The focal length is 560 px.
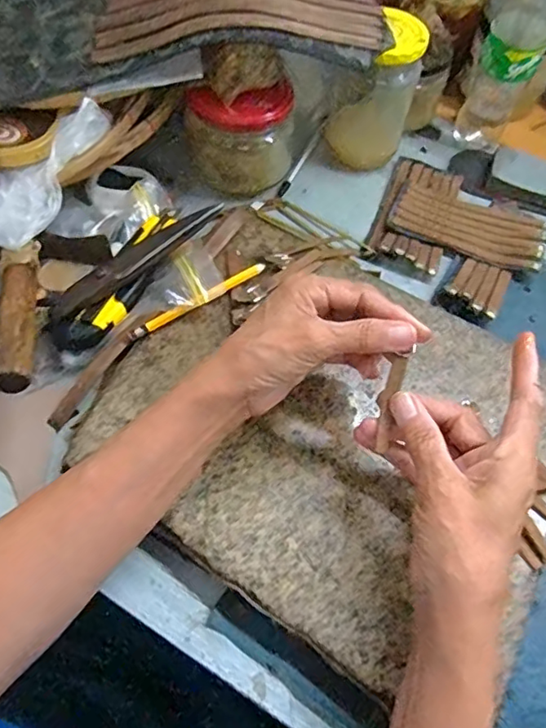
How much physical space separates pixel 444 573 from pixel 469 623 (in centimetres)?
2.4

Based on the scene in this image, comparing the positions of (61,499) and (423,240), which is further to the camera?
(423,240)

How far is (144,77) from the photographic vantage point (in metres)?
0.418

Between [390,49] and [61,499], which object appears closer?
[61,499]

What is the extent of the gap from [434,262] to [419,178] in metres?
0.104

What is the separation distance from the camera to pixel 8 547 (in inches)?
12.07

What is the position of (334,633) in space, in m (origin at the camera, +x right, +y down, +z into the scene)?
(0.035, 0.153, 0.331)

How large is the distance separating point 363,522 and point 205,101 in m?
0.351

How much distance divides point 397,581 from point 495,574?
8.1 cm

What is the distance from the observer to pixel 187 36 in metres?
0.399

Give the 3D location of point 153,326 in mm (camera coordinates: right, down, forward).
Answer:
(-88, -28, 419)

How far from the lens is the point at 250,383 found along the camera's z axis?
32.6cm

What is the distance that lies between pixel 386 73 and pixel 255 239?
179 mm

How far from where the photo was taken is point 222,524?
1.172 feet

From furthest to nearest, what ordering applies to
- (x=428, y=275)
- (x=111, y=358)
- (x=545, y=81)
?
1. (x=545, y=81)
2. (x=428, y=275)
3. (x=111, y=358)

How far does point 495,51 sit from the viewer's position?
48.3 cm

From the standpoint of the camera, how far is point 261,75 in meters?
0.440

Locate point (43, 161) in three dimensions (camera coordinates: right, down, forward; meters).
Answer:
(-0.170, -0.151, 0.416)

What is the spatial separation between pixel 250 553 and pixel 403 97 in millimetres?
410

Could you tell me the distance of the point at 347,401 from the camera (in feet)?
1.320

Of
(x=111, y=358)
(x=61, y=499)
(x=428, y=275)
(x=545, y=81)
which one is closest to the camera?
(x=61, y=499)

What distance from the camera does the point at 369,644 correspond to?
330 millimetres

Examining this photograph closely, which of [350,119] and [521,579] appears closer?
[521,579]
